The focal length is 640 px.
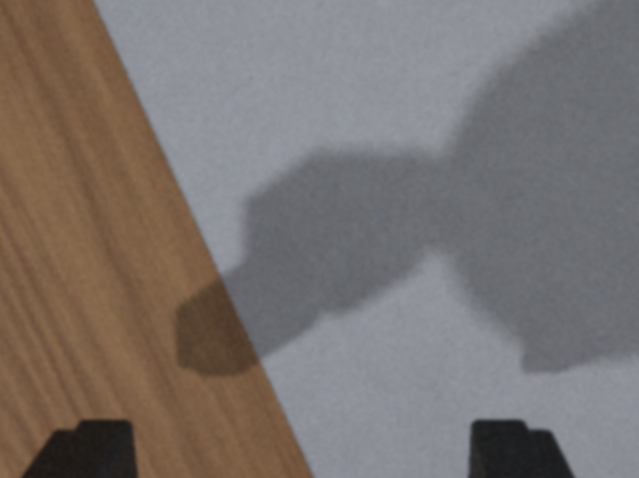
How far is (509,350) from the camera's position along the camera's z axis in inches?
6.25

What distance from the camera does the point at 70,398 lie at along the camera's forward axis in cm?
16.6

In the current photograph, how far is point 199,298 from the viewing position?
157 millimetres

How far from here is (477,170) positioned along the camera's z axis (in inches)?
5.77

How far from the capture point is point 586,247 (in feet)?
0.49

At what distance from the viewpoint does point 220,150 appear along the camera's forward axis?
0.15 meters
